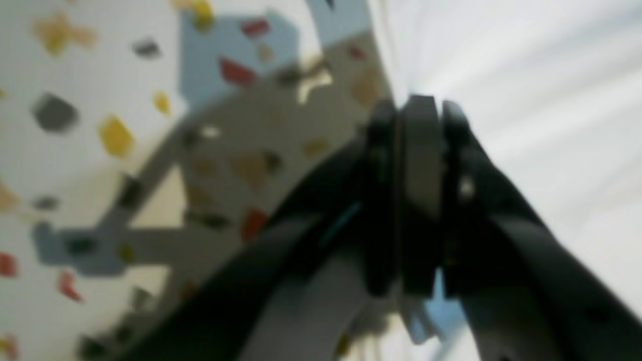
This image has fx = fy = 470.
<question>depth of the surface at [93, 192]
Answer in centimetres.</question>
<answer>About 19 cm</answer>
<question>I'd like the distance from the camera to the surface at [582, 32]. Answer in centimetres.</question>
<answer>About 15 cm</answer>
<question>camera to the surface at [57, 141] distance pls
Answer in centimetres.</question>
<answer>About 19 cm</answer>
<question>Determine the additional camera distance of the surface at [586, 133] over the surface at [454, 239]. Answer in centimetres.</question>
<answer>About 6 cm</answer>
